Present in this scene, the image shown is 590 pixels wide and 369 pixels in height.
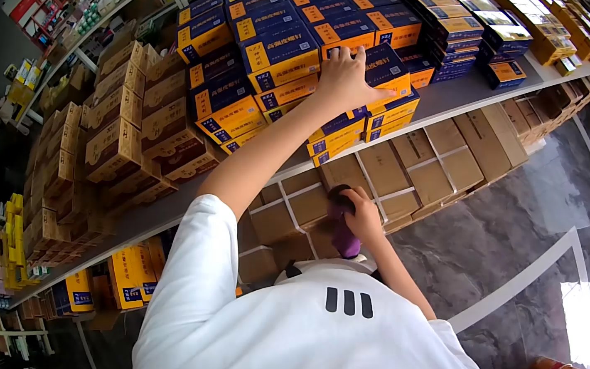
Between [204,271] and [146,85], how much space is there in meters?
0.565

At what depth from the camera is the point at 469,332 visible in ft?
4.023

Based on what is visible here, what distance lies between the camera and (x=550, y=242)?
123.5cm

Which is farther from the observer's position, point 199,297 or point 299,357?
point 199,297

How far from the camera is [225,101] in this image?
46.4 cm

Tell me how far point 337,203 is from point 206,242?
33.6cm

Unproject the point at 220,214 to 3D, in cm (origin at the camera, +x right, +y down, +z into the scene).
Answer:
(-9.9, 3.9, 32.5)

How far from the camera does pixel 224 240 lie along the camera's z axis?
1.029 ft

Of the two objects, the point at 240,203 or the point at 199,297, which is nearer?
the point at 199,297

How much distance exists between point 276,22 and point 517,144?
1.034 meters

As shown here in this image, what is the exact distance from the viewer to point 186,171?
1.950 feet

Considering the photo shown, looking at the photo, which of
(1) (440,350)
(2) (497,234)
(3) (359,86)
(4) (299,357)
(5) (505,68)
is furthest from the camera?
(2) (497,234)

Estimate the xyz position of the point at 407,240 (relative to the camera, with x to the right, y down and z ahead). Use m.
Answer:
(0.730, 0.368, 1.527)

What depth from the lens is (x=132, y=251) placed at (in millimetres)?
1211

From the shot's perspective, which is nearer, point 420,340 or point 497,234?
point 420,340

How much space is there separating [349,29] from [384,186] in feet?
1.676

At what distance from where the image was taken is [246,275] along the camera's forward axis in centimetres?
85.1

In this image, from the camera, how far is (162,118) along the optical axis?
51.6 centimetres

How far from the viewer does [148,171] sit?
1.683 ft

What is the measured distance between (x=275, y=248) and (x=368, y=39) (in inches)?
30.37

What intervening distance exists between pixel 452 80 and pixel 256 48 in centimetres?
55.1

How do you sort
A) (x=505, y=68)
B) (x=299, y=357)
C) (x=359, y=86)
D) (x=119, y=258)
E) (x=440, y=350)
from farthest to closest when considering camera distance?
1. (x=119, y=258)
2. (x=505, y=68)
3. (x=359, y=86)
4. (x=440, y=350)
5. (x=299, y=357)

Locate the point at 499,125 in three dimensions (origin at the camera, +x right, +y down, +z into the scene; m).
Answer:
(0.823, -0.254, 0.775)
